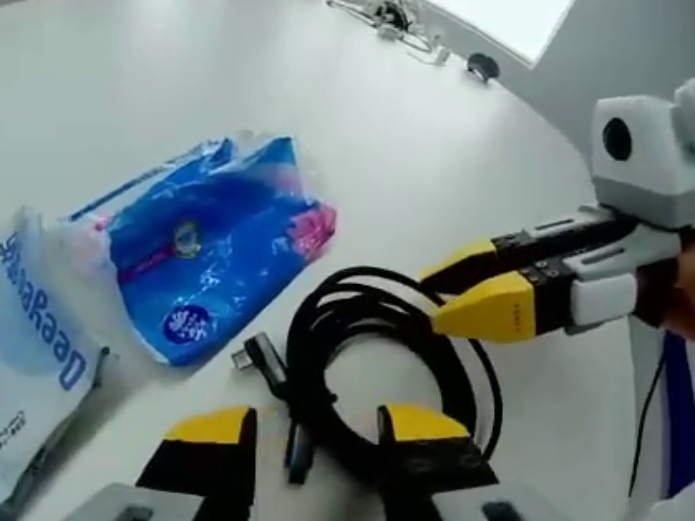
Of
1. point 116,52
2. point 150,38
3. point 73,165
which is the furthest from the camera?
point 150,38

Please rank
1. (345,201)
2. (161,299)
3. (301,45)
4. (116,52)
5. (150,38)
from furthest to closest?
(301,45) → (150,38) → (116,52) → (345,201) → (161,299)

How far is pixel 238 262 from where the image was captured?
166 mm

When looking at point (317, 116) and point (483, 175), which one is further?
point (483, 175)

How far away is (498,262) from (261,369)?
0.444 ft

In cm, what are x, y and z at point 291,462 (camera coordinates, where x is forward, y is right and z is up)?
(12.0, -2.1, -8.0)

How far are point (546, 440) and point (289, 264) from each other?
0.660ft

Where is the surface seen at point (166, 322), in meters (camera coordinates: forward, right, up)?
(0.130, -0.075, -0.026)

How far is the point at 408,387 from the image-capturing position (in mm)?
170

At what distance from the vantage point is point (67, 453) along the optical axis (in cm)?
8.4

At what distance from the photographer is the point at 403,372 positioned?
175 millimetres

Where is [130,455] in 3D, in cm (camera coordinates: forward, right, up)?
(9.8, -8.0, -7.5)

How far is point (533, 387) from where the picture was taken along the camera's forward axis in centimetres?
20.7

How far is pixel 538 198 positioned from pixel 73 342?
0.531 metres

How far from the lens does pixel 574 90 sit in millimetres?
1415

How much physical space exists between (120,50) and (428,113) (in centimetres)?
42.0

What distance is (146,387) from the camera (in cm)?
11.8

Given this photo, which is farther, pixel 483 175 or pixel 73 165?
pixel 483 175

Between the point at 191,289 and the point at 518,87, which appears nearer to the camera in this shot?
the point at 191,289

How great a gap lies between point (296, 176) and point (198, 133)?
0.094 metres

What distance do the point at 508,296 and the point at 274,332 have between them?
0.349 feet

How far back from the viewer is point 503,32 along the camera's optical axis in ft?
4.937

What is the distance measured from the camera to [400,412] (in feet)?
0.348
